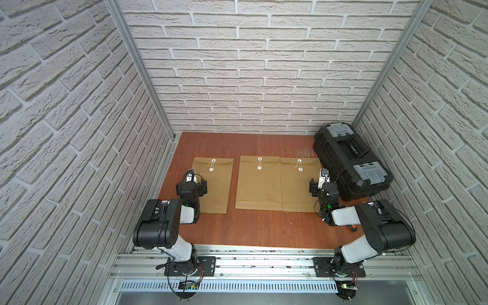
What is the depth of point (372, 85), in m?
0.981
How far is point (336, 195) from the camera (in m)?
0.717
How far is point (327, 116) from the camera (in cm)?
115.5
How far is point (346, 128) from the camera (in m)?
1.027
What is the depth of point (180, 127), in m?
1.230
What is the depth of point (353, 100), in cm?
106.3
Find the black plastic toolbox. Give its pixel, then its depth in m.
(340, 151), 0.939 m
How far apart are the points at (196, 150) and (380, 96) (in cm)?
107.4
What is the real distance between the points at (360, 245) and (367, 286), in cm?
30.3
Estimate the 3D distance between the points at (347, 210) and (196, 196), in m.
0.569
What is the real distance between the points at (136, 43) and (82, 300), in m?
1.011
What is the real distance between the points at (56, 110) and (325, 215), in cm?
93.4
